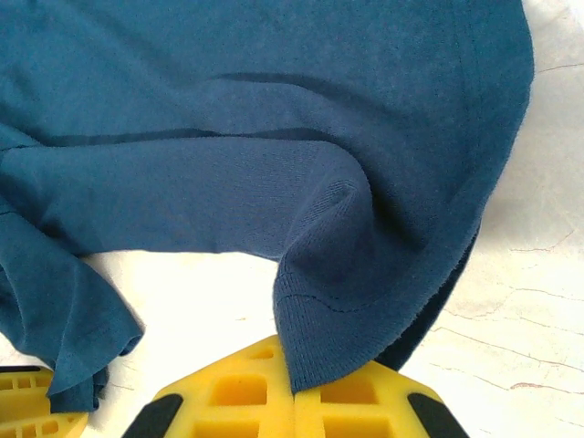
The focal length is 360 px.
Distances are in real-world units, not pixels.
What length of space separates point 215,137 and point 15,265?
19.9 cm

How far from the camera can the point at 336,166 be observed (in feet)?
0.554

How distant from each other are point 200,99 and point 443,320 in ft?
0.586

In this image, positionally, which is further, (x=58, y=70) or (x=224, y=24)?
(x=58, y=70)

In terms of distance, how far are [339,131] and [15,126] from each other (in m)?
0.305

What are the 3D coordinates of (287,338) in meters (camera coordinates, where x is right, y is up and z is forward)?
(0.000, -0.026, 0.078)

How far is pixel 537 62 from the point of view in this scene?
14.5 cm

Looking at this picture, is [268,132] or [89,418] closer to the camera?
[268,132]

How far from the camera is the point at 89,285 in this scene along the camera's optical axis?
263 mm

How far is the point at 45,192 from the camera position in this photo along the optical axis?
0.922ft

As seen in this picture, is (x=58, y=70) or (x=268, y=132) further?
(x=58, y=70)

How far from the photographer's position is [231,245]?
211mm

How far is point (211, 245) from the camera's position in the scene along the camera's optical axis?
21.9 cm

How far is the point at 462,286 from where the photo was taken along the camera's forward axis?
6.15 inches

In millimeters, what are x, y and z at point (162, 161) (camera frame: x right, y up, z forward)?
(-79, 37, 225)

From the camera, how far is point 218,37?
22.0 cm

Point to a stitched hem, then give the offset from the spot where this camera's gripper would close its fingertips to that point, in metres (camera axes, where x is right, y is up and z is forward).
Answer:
[338,338], offset (0.009, 0.010, -0.015)

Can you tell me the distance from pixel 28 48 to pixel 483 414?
41.8 centimetres
